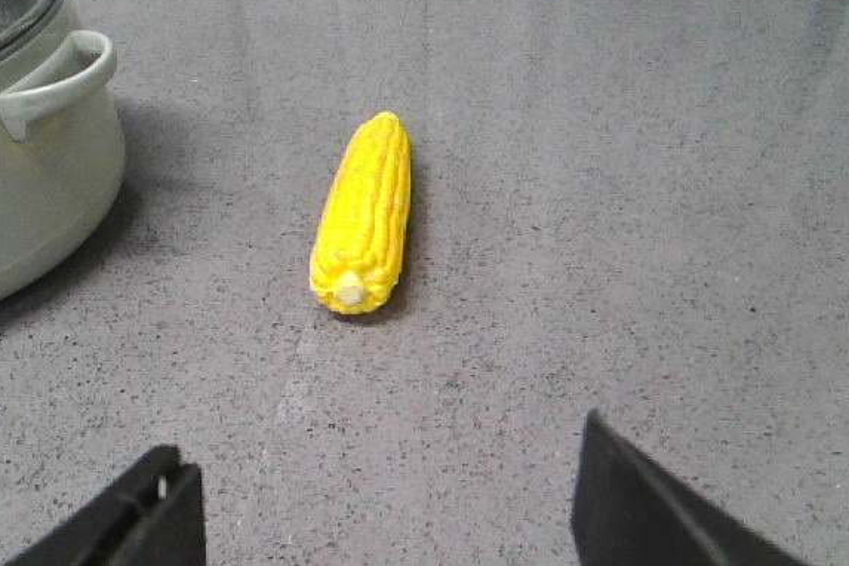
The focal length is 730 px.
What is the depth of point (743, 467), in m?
0.322
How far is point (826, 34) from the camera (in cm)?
60.7
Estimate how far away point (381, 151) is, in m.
0.436
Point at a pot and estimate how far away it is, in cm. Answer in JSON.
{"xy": [11, 128], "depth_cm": 35.4}
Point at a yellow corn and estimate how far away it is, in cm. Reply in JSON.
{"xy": [360, 242], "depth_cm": 37.2}
